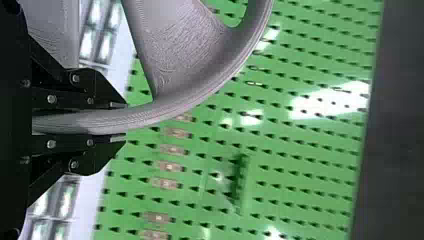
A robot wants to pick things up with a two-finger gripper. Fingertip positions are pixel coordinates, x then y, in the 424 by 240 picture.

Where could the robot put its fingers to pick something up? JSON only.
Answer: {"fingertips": [[231, 179], [253, 186]]}

